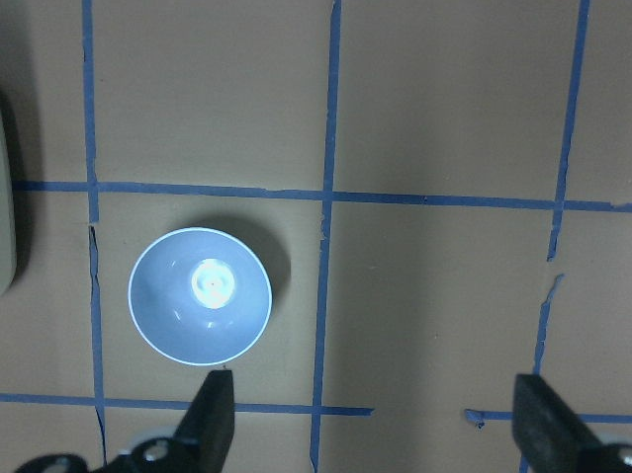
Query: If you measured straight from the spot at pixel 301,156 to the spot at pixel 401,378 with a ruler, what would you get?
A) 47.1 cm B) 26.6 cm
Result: B)
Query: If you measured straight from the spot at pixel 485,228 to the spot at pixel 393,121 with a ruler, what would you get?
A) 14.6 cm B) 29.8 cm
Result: A)
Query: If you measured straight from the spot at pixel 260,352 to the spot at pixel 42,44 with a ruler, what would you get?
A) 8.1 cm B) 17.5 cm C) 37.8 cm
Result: C)
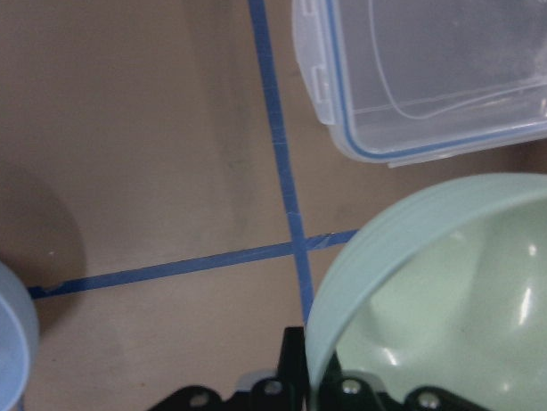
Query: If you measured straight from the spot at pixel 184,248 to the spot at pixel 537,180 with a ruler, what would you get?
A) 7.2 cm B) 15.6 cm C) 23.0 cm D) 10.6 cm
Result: C)
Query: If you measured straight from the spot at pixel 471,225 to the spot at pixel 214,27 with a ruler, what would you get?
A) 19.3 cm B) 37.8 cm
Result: A)
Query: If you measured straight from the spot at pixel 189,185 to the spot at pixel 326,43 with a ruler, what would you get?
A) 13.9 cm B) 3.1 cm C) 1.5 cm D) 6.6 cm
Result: A)
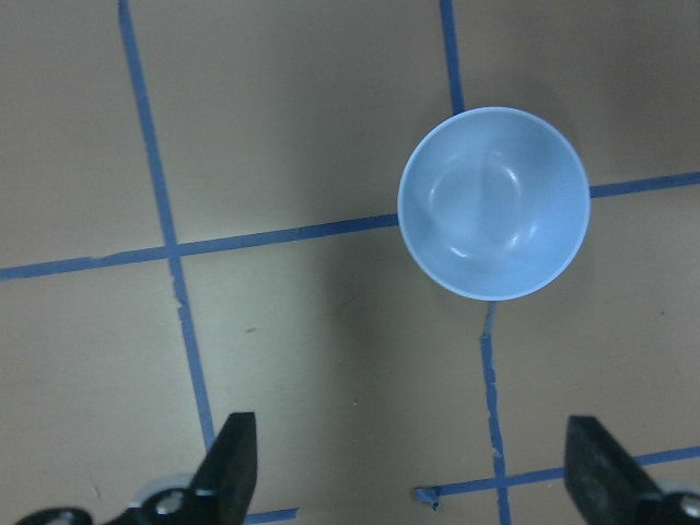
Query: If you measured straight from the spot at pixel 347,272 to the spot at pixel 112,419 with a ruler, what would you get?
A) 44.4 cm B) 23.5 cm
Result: B)
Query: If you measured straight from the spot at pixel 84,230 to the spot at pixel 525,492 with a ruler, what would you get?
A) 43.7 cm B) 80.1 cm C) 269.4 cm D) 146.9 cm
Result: A)
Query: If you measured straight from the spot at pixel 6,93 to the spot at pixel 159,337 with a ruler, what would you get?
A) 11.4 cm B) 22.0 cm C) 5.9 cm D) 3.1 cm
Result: B)
